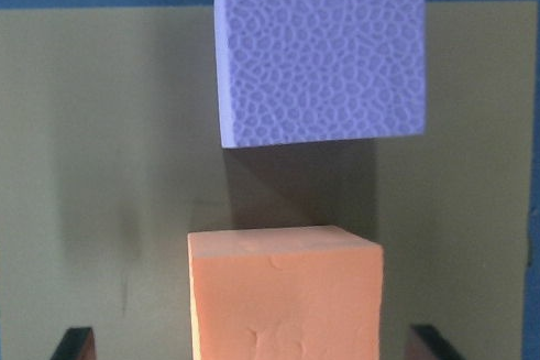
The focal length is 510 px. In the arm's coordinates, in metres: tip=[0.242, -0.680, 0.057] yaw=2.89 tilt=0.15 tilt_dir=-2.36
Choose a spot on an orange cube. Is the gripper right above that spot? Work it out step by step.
Orange cube: at (287, 330)
Going straight down, the gripper lands at: (249, 337)
Offset right in the image ~ 0.010 m
Offset up in the image ~ 0.005 m
Image right, in the arm's axes = (cos(yaw), sin(yaw)) = (cos(2.89), sin(2.89)) = (-0.969, 0.249)
Image up, in the arm's axes = (-sin(yaw), cos(yaw)) = (-0.249, -0.969)
Move = offset right * image right + offset up * image up = 0.010 * (-0.969, 0.249) + 0.005 * (-0.249, -0.969) = (-0.011, -0.002) m
New position = tip + move = (0.242, -0.680) + (-0.011, -0.002) = (0.231, -0.682) m
Distance to move = sqrt((-0.011)**2 + (-0.002)**2) = 0.011 m
Lined up (within 0.02 m)? 0.011 < 0.02, so yes
